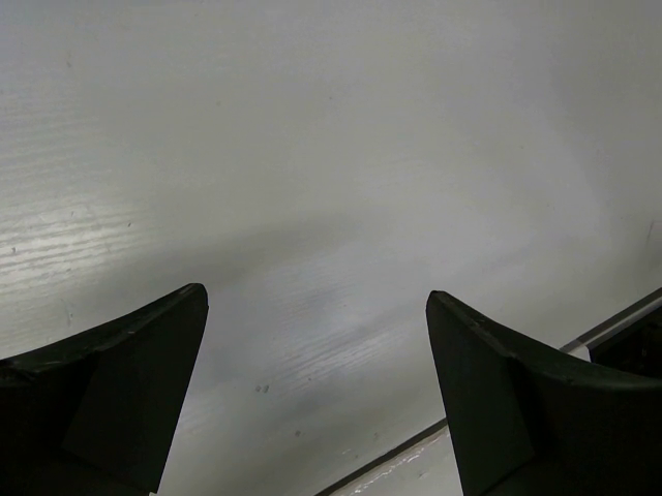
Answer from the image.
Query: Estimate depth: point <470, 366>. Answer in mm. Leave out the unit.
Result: 104
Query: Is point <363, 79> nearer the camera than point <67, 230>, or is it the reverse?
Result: point <67, 230>
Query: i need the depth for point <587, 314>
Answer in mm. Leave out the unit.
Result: 408
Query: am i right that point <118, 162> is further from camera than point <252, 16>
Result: no
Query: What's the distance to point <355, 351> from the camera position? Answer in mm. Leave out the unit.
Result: 284
